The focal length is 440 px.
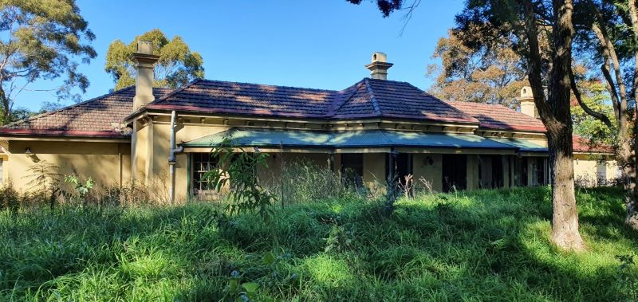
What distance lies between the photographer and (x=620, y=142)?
8516 millimetres

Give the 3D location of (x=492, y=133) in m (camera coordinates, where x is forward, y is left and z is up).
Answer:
(18.17, -7.10, 0.72)

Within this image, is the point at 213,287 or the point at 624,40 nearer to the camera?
the point at 213,287

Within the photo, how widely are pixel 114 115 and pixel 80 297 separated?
1398 cm

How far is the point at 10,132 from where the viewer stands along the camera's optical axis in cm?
1384

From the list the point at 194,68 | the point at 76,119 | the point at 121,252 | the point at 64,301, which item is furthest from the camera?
the point at 194,68

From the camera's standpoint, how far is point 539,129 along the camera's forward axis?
64.0 feet

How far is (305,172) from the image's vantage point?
35.1ft

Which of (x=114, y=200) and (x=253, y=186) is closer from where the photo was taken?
(x=253, y=186)

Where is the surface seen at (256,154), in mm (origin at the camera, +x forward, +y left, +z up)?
(5266, 743, -47)

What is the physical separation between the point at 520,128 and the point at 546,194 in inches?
367

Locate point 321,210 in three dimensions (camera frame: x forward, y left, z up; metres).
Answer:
(7.20, -0.05, -0.97)

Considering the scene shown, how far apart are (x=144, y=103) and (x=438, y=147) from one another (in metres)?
9.69

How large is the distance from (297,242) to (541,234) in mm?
3664

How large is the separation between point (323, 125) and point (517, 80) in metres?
23.7

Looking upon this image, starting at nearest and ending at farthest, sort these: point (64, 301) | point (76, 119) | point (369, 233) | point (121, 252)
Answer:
1. point (64, 301)
2. point (121, 252)
3. point (369, 233)
4. point (76, 119)

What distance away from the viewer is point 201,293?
391cm

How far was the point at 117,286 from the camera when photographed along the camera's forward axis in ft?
12.9

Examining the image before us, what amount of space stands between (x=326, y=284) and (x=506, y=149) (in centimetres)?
1279

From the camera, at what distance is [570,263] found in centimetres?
546

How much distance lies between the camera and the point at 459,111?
54.7ft

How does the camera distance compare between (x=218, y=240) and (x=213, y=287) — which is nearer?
(x=213, y=287)

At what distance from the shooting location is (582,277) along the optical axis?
16.4 ft
